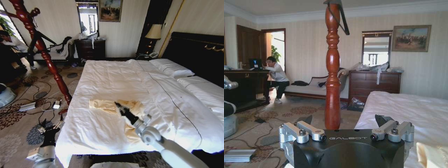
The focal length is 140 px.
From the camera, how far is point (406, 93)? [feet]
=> 11.4 ft
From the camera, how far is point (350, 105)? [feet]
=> 10.8 ft
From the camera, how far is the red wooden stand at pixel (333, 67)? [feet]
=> 2.5 ft
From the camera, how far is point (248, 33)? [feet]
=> 13.4 ft
